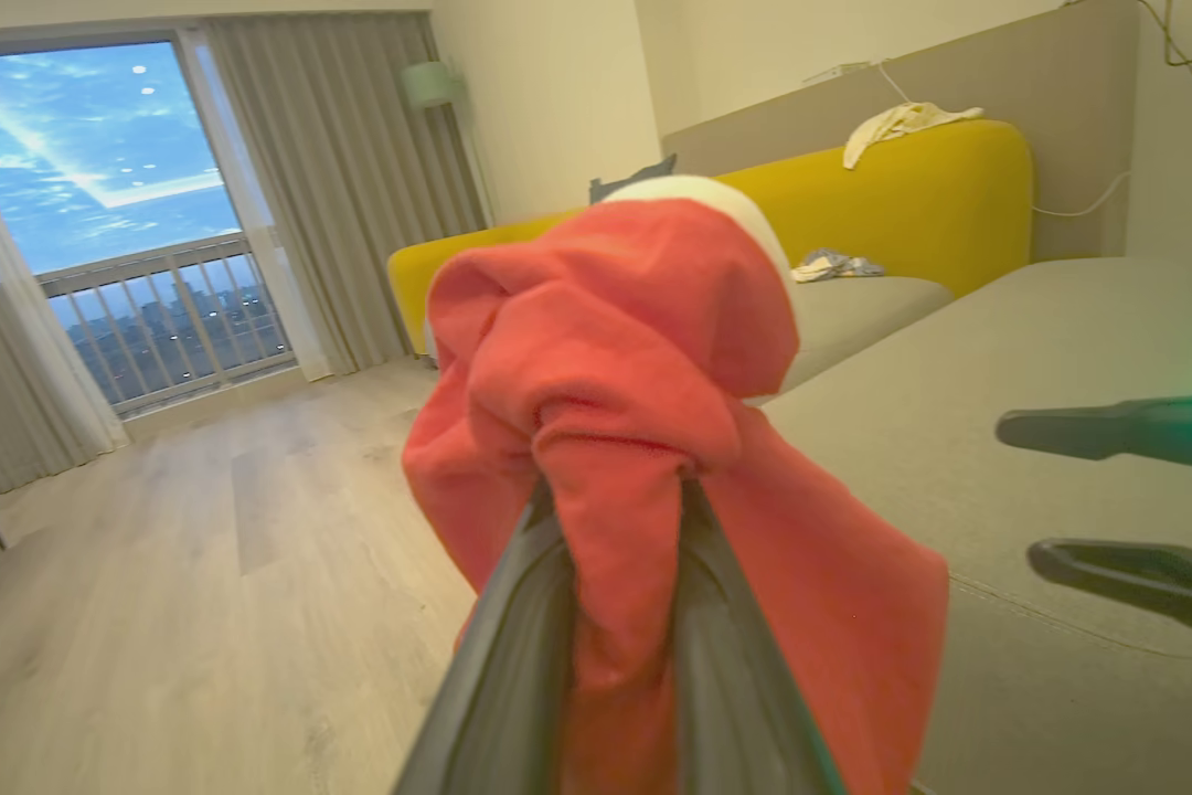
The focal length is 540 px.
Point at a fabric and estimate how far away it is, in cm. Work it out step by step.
Position in the image: (359, 158)
Opposite edges: (267, 200), (456, 131)
Size in the image = √((456 − 267)² + (200 − 131)²) = 201 px
Physical size ≈ 128.8 cm
Distance = focal length × physical size / size in the image = 540 × 128.8 / 201 = 346.0 cm
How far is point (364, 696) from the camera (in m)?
0.85
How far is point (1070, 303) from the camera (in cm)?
80.1
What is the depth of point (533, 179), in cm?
325.7
